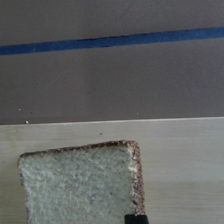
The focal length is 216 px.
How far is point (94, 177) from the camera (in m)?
0.165
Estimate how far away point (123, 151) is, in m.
0.160
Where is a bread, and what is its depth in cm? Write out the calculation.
Position in the image: (80, 187)
Endpoints: (25, 193), (143, 179)
Span in the image = √((143 − 25)² + (193 − 179)²) = 119 px
Physical span ≈ 9.7 cm
Distance from the camera = focal length × physical span / span in the image = 216 × 9.7 / 119 = 17.6 cm
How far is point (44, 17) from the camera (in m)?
0.231
